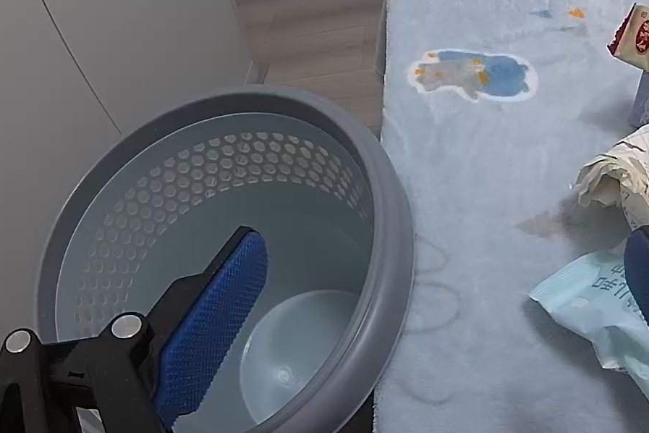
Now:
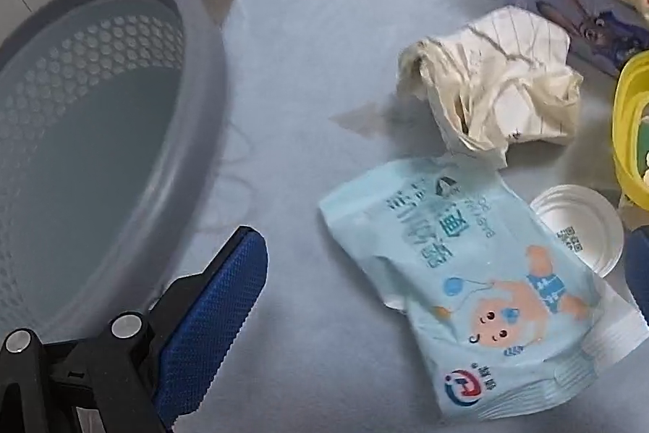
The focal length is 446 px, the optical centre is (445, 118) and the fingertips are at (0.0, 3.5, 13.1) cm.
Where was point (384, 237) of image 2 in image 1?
[607, 312]
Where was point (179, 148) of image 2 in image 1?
[386, 265]
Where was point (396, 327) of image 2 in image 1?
[605, 385]
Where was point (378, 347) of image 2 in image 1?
[591, 404]
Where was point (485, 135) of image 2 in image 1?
out of view
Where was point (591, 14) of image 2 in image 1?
out of view
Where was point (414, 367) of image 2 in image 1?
[624, 414]
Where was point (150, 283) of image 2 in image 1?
[369, 383]
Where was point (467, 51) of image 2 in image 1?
[642, 163]
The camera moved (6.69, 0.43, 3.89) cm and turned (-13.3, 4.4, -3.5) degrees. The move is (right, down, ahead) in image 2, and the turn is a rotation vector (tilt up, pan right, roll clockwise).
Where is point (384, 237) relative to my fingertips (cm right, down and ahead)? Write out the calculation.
Match in image 1: (607, 312)
Lens distortion: too large to triangulate
Depth ≈ 14.1 cm
Right of the camera ≈ -2.0 cm
Down from the camera ≈ 3.9 cm
Offset = (right, down, depth) − fingertips = (-2.0, 3.9, 14.1) − (0.0, 3.5, 13.1) = (-2.0, 0.4, 1.0) cm
Is that point where the fingertips would close? maybe
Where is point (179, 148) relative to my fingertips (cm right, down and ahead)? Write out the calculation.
Match in image 1: (386, 265)
Lens distortion: too large to triangulate
Depth ≈ 16.0 cm
Right of the camera ≈ -11.0 cm
Down from the camera ≈ 1.2 cm
Offset = (right, down, depth) − fingertips = (-11.0, 1.2, 16.0) − (0.0, 3.5, 13.1) = (-11.0, -2.3, 2.9) cm
Is that point where the fingertips would close? no
